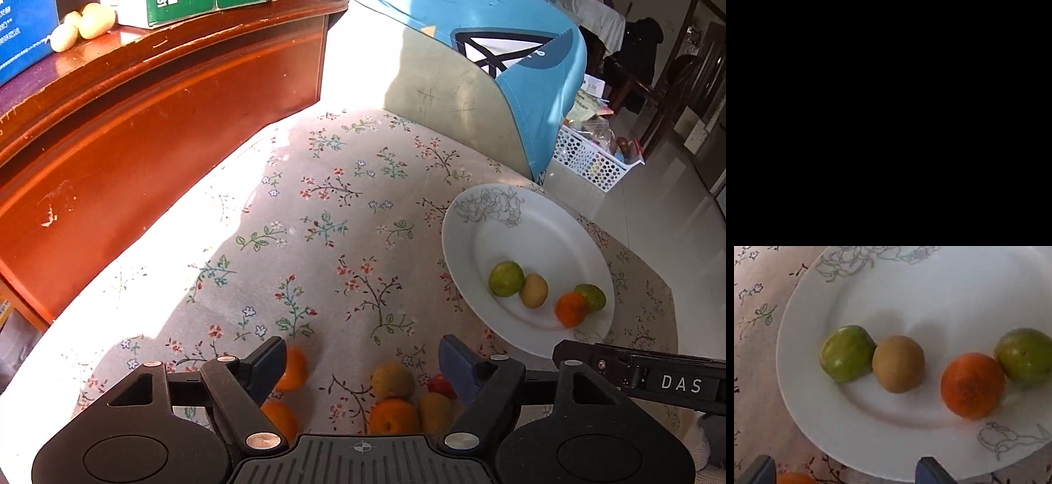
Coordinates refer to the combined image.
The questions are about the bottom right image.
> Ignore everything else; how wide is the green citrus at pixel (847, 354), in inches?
1.3 inches
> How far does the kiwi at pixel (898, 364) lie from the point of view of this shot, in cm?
22.1 centimetres
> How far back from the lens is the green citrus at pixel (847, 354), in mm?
235 millimetres
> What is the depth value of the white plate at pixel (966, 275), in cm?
26.1 centimetres
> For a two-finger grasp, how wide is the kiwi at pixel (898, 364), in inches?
1.1 inches
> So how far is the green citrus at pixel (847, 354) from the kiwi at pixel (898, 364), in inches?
1.2 inches
